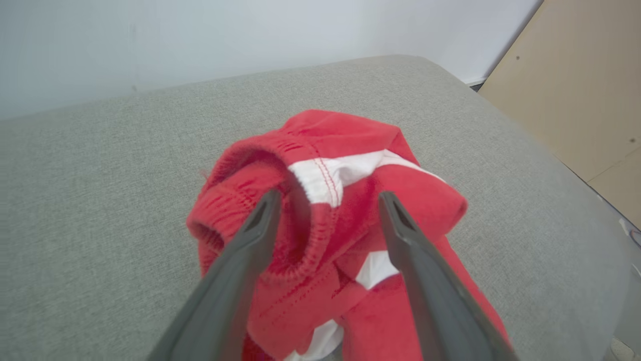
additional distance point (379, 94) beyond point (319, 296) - 0.223 m
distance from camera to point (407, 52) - 0.702 m
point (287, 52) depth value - 0.516 m
